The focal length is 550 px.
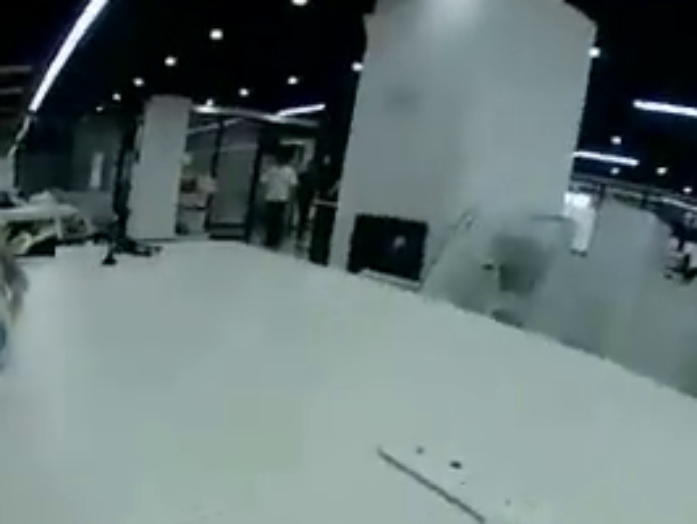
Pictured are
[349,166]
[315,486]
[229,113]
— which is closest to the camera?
[315,486]

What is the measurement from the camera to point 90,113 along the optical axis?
6.393 metres

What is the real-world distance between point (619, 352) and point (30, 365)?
104.2 cm

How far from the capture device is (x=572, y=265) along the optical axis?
113.8 centimetres

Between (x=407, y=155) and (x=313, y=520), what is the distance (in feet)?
9.825

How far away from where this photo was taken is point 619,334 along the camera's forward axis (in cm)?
104.0

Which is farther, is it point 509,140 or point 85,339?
point 509,140

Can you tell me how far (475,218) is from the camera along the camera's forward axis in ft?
9.858

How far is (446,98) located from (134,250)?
2.031m

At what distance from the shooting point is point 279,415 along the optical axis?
0.498m

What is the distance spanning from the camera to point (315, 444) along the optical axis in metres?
0.447

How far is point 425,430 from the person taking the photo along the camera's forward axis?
19.60 inches

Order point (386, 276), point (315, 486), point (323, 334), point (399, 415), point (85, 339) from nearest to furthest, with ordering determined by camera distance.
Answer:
point (315, 486), point (399, 415), point (85, 339), point (323, 334), point (386, 276)

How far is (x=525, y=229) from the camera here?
2595 millimetres

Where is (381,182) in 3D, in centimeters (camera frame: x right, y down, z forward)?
(18.6, -49.1, 334.1)

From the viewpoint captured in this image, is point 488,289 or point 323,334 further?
point 488,289

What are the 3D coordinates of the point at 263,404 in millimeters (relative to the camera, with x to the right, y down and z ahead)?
(-84, 136, 520)

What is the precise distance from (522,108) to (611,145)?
2992 millimetres

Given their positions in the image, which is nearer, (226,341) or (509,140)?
(226,341)

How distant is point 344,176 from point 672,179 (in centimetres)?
376.5

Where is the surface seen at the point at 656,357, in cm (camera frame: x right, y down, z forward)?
(60.9, 15.9, 96.9)

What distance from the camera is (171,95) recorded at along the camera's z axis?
6489mm

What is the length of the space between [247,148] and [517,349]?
5.649 meters
